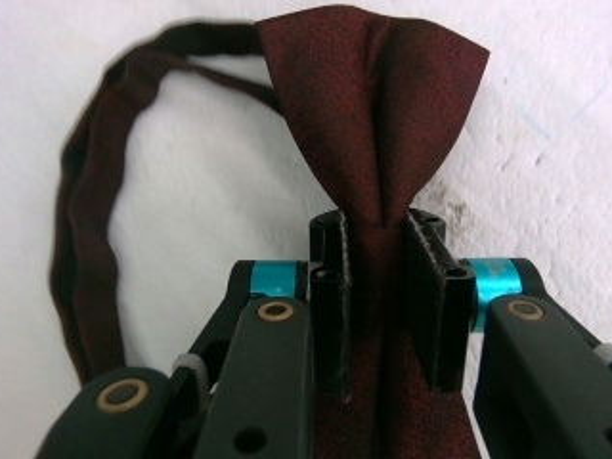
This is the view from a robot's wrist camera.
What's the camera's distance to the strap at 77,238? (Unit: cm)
12.5 cm or so.
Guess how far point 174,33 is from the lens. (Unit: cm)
Close to 12.6 cm.
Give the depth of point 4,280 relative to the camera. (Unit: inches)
Close to 5.0 in.
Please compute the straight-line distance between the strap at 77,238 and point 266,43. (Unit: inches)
That's roughly 3.1 in.
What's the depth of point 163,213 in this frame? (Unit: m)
Looks like 0.126 m.
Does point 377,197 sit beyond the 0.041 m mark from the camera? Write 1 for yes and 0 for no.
1
